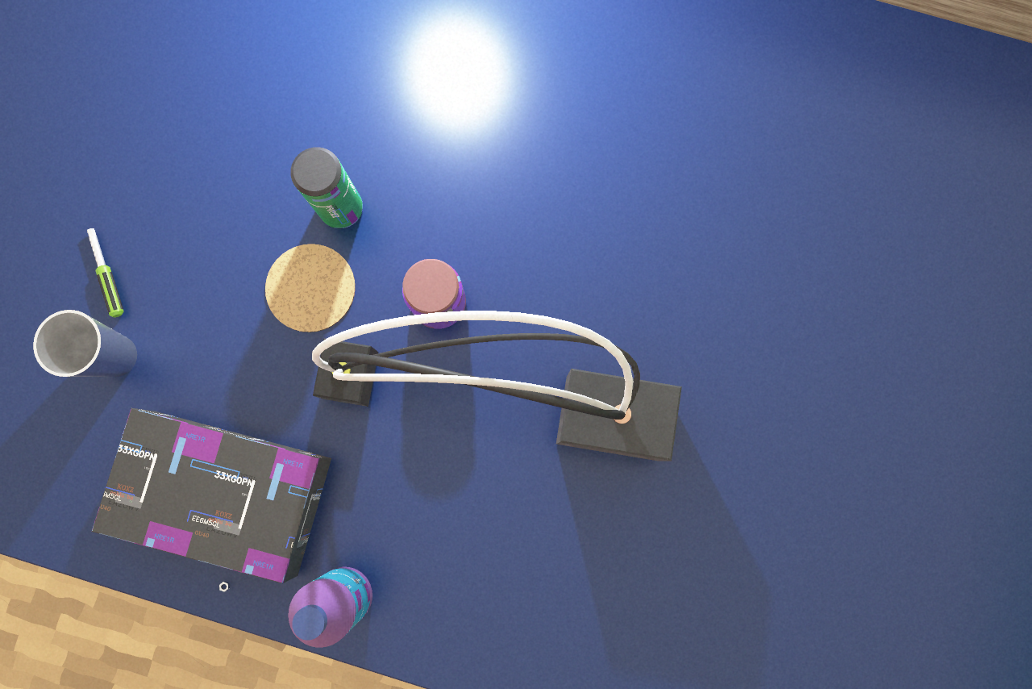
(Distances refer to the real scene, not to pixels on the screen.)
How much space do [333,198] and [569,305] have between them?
295 millimetres

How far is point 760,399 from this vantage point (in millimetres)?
994

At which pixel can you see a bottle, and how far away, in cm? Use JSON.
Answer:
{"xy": [330, 607], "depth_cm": 82.8}

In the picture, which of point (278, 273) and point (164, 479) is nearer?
point (164, 479)

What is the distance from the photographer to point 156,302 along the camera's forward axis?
39.80 inches

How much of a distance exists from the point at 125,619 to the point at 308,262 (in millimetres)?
987

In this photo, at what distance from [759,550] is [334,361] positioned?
51.7 cm

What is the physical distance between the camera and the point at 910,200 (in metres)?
1.025

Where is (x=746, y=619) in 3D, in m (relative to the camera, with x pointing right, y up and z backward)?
(0.257, -0.306, -0.961)

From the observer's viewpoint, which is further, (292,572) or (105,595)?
(105,595)

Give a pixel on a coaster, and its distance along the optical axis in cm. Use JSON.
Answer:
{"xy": [310, 288], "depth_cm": 100.9}

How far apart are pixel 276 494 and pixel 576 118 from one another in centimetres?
55.7

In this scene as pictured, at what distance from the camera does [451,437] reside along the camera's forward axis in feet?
3.244

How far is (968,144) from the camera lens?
3.394ft

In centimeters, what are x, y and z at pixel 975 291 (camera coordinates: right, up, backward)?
(54.0, 6.2, -101.0)

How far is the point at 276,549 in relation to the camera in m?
0.909

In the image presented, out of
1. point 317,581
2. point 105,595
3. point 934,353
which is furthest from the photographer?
point 105,595

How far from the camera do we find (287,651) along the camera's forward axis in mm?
1606

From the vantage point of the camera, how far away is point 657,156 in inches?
40.69
